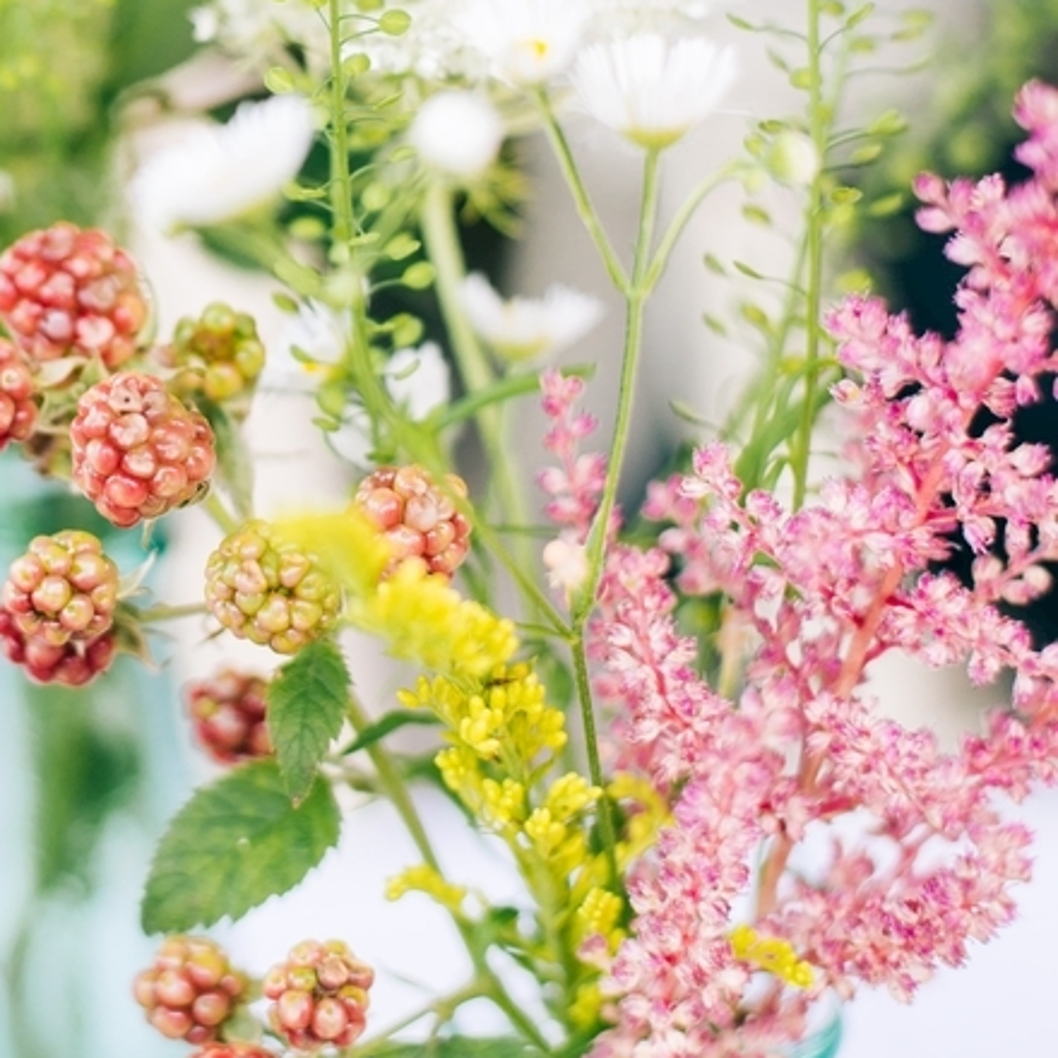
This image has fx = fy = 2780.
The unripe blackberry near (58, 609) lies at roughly 0.281 m from the camera.
